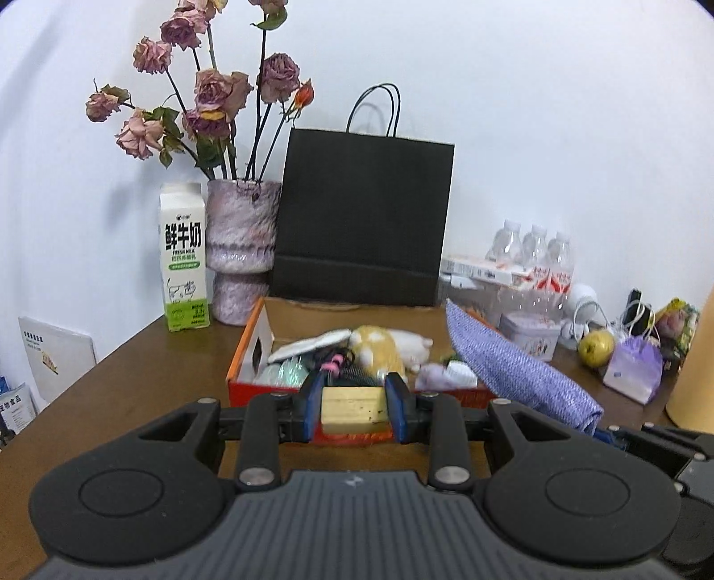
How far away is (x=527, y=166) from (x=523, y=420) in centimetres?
61.9

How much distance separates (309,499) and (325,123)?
1.986ft

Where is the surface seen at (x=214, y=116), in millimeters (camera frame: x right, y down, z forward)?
(-180, -232, 353)

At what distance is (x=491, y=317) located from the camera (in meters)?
0.57

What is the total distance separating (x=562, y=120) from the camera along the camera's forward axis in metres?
0.51

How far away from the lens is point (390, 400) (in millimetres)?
119

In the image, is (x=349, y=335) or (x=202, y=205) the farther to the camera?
(x=202, y=205)

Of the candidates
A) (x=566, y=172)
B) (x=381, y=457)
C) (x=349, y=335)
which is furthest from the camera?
(x=566, y=172)

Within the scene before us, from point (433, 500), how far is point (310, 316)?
443 millimetres

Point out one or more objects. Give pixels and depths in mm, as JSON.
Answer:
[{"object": "pale yellow rectangular block", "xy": [352, 410], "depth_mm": 122}, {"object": "yellow-and-white plush toy", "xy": [383, 350], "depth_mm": 396}, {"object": "milk carton", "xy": [184, 258], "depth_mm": 462}, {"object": "matte black paper bag", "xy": [364, 222], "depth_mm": 487}]

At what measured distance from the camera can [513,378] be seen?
18.1 cm

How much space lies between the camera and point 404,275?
1.650ft

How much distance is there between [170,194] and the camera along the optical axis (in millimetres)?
441

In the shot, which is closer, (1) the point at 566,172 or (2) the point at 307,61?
(2) the point at 307,61

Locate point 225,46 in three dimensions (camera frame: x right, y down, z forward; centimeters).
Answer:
(-26.0, -50.3, 48.8)

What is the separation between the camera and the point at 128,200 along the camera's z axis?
23.05 inches

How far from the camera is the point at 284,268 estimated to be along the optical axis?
506 millimetres

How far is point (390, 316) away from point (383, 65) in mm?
457
